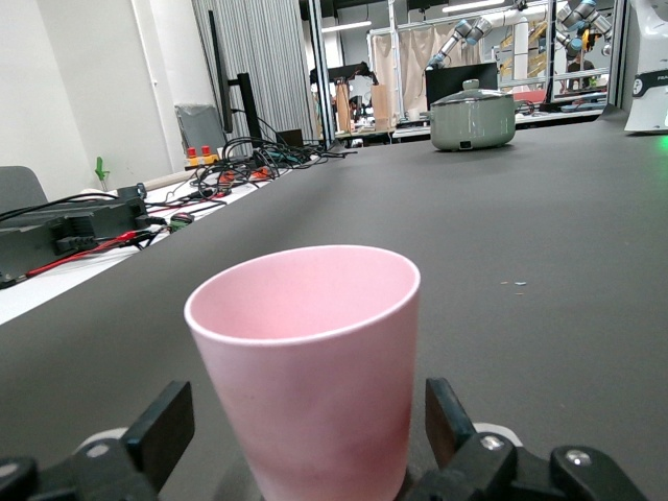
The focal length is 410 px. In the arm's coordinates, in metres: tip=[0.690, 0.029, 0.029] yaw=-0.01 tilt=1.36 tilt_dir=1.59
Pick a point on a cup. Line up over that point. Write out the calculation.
Cup: at (288, 350)
Where the gripper would land: (320, 453)
Gap right in the image ≈ 0.007 m, ignoring height (the point only appears left of the landing spot because of the viewpoint)
Gap up in the image ≈ -0.051 m, ignoring height (the point only appears above the landing spot because of the viewpoint)
Image right, in the arm's axes = (cos(yaw), sin(yaw)) = (cos(-0.01), sin(-0.01)) = (1.000, -0.010)
Image up, in the arm's axes = (-sin(yaw), cos(yaw)) = (0.010, 1.000)
Move = gap right · image right + gap up · image up = 0.007 · (1.000, -0.010) + (-0.051) · (0.010, 1.000) = (0.006, -0.051) m
New position = tip + move = (0.690, 0.029) + (0.006, -0.051) = (0.696, -0.022) m
Length of the move = √(0.006² + (-0.051)²) = 0.051 m
Lined up to begin with (within 0.02 m)? 0.051 ≥ 0.02, so no
